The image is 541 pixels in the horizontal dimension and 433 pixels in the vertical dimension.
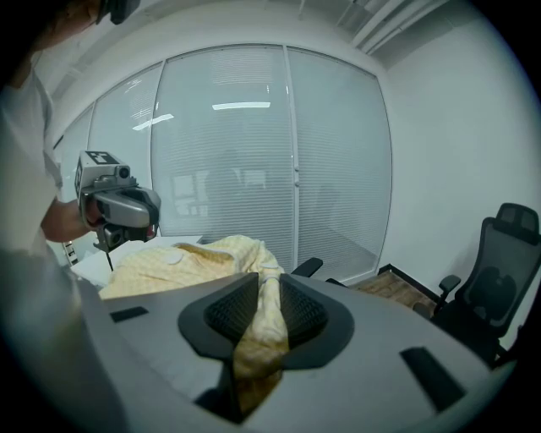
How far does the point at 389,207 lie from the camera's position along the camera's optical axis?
1017 mm

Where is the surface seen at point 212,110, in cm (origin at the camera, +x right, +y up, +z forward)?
(-40.0, 73.9, 71.1)

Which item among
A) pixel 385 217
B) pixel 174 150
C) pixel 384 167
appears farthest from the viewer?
pixel 385 217

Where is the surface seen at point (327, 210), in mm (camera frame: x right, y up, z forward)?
(445, 40, 938)

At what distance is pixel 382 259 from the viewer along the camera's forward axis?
3.549 ft

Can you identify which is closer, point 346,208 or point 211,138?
point 211,138

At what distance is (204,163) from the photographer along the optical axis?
78.4cm

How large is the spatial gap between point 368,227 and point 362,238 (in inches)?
5.06

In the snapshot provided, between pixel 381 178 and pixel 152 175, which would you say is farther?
pixel 381 178

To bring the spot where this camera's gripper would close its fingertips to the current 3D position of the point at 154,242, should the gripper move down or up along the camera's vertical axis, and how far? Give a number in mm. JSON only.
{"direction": "down", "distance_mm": 138}

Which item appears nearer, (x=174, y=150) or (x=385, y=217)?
(x=174, y=150)

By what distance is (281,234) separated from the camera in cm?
92.6

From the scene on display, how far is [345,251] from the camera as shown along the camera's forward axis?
1.035m

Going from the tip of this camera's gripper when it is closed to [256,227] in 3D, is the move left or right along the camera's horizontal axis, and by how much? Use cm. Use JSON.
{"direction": "left", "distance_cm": 8.5}

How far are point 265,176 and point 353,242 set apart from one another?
3.136 ft

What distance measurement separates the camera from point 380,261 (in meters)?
1.085

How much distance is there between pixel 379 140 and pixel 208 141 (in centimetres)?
144.2

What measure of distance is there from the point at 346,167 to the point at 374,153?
1.211 feet

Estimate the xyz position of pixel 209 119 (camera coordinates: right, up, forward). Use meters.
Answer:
(-0.419, 0.666, 0.724)

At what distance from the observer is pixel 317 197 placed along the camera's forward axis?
91.0 centimetres

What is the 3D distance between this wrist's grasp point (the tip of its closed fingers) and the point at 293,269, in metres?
0.998

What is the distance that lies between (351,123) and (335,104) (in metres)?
0.201

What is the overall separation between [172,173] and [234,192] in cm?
48.7

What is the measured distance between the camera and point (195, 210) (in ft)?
2.737

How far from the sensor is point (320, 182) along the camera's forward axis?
35.13 inches

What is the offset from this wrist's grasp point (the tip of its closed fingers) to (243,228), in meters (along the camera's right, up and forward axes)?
(-0.173, -0.041, 0.784)

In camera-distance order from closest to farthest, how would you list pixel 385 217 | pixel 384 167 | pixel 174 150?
pixel 174 150
pixel 384 167
pixel 385 217
